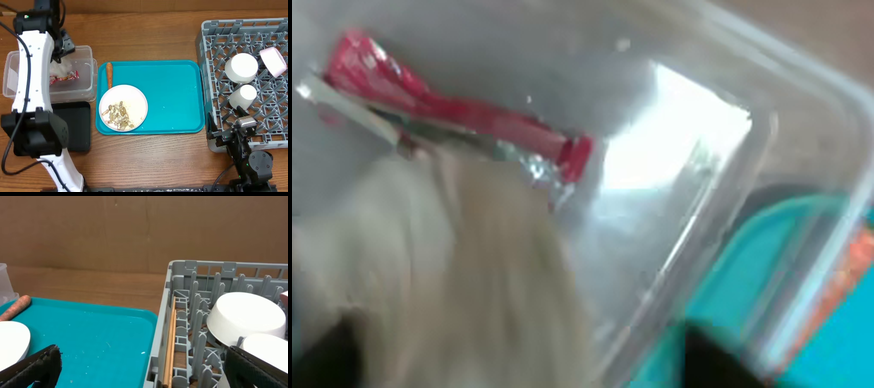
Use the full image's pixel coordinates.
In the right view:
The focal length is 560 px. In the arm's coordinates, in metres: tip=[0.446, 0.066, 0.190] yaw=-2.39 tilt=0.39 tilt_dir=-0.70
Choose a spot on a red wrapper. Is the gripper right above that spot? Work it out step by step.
Red wrapper: at (452, 113)
Where the gripper would land: (537, 181)
Offset right in the picture: about -0.043 m
Offset up in the picture: about 0.033 m
Picture right, in the arm's axes = (cos(yaw), sin(yaw)) = (cos(-2.39), sin(-2.39)) = (-0.731, -0.683)
Picture up, in the arm's axes = (-sin(yaw), cos(yaw)) = (0.683, -0.731)
Move = offset right * picture right + offset up * picture up = -0.043 * (-0.731, -0.683) + 0.033 * (0.683, -0.731) = (0.054, 0.005) m
Goal = tip + move = (0.446, 0.066) + (0.054, 0.005) = (0.500, 0.071) m
Distance to move = sqrt(0.054^2 + 0.005^2) = 0.054 m
Lined up (within 0.02 m)? 0.054 >= 0.02, so no
